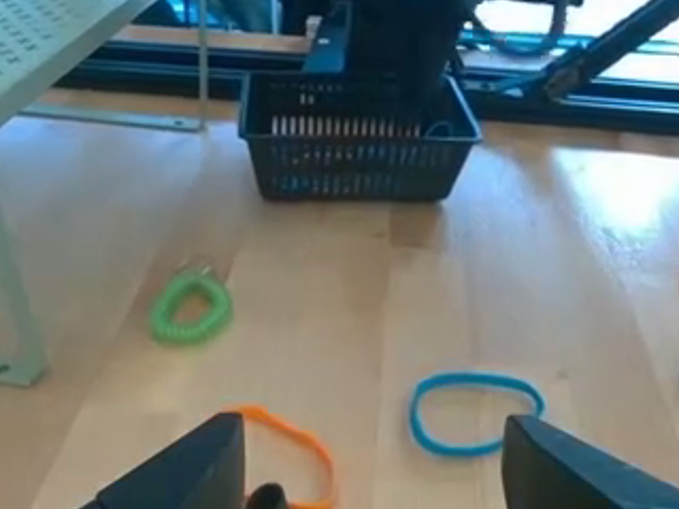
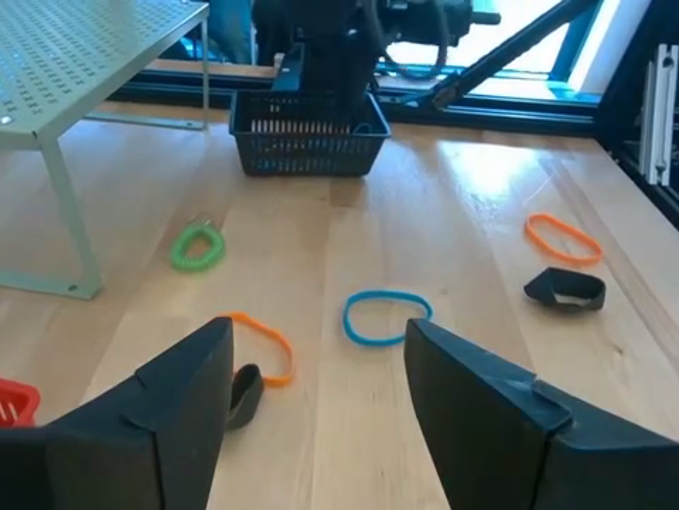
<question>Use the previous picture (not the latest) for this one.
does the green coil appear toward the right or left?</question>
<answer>left</answer>
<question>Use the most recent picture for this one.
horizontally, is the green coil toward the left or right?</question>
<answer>left</answer>
